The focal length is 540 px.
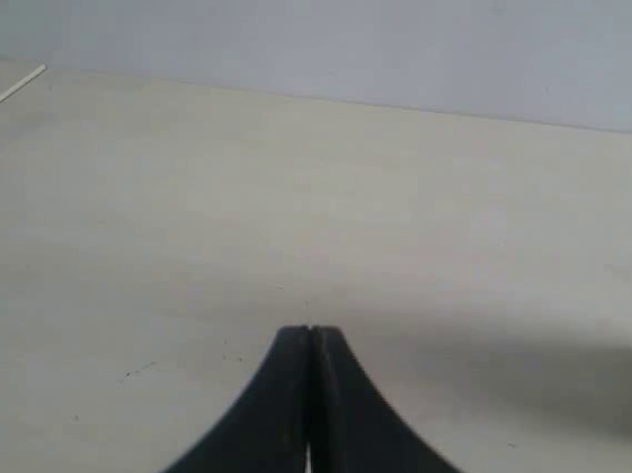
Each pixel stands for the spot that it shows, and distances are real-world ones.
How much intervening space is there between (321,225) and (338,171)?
0.317 ft

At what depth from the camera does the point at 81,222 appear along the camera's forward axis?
0.438 m

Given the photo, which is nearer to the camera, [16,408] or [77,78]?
[16,408]

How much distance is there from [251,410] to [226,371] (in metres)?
0.263

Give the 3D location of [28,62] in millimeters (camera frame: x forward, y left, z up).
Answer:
(682, 361, 218)

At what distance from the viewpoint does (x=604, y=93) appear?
0.659m

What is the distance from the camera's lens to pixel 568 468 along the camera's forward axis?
305 millimetres

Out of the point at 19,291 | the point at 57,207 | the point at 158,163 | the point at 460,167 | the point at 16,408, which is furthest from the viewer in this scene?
the point at 460,167

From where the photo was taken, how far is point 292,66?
2.171ft

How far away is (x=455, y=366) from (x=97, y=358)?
223mm

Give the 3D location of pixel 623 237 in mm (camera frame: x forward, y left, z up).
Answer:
(493, -272, 0)

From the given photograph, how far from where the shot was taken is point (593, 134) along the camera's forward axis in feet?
2.181

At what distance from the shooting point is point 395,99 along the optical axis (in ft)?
2.228

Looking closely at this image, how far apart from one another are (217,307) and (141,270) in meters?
0.068

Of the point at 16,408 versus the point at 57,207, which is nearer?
the point at 16,408

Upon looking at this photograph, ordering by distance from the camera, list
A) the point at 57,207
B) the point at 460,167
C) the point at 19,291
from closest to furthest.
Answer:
the point at 19,291 < the point at 57,207 < the point at 460,167

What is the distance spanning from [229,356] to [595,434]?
0.220 meters

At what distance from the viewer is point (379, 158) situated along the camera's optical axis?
0.568 meters

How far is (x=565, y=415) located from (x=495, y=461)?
6.0 centimetres

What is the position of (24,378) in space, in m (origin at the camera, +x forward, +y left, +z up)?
(0.321, 0.169, -0.082)

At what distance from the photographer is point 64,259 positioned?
403 mm

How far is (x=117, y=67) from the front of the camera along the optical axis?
0.678m

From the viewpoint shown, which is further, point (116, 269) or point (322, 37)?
point (322, 37)
